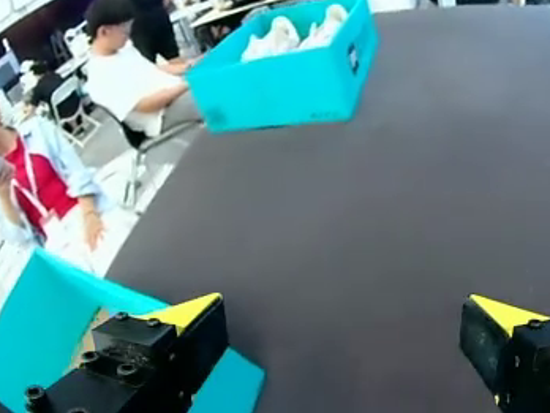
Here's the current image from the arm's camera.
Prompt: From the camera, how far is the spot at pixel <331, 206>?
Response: Somewhere near 16.7 inches.

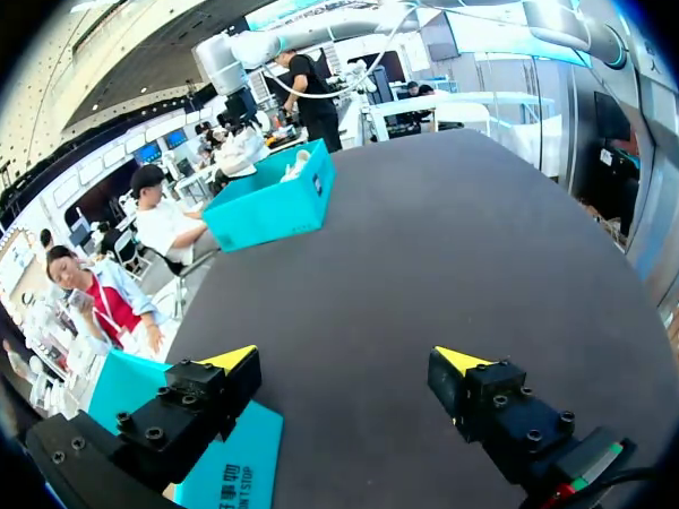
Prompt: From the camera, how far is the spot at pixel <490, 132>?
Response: Somewhere near 57.4 inches.

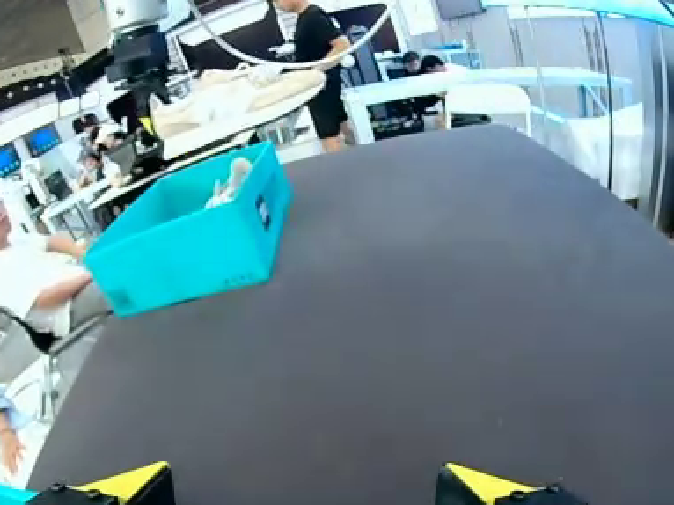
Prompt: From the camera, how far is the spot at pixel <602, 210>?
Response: Somewhere near 20.4 inches.

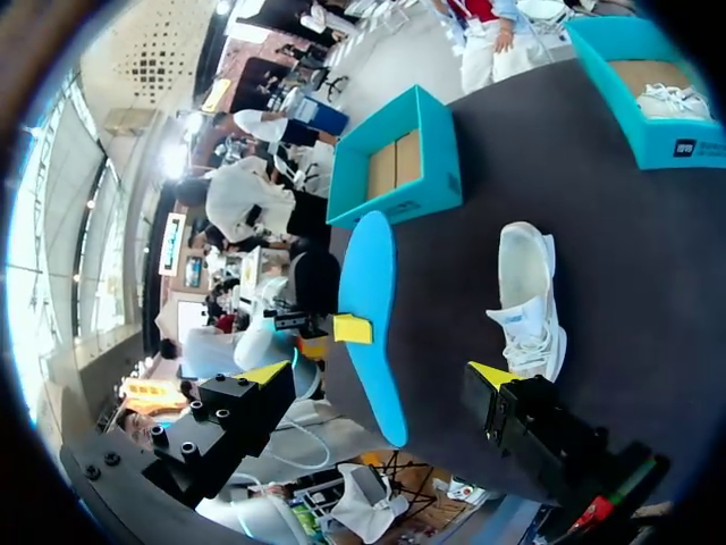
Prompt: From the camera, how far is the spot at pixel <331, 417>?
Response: Somewhere near 36.2 inches.

